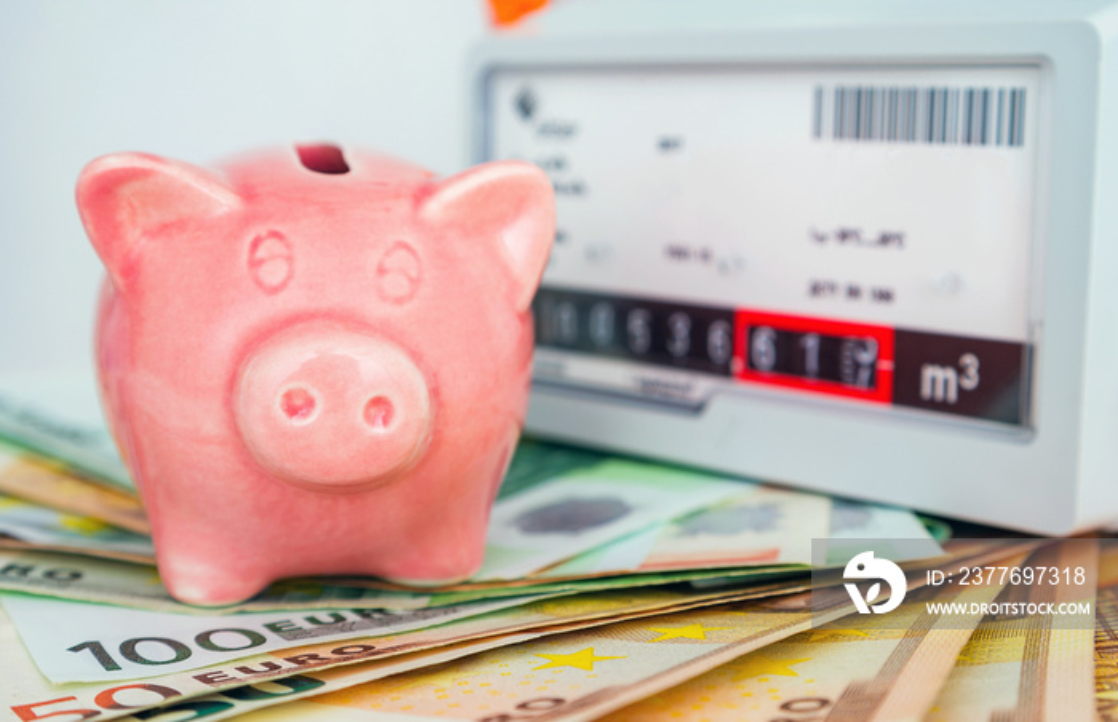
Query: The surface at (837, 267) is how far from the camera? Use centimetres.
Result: 31.2
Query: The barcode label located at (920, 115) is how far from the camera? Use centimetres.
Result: 30.0
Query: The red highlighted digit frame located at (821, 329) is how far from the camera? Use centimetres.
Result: 31.6
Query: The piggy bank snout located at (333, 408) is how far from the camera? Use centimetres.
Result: 24.7
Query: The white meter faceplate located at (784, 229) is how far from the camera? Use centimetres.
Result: 31.7
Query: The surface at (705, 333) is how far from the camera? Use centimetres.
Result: 33.0
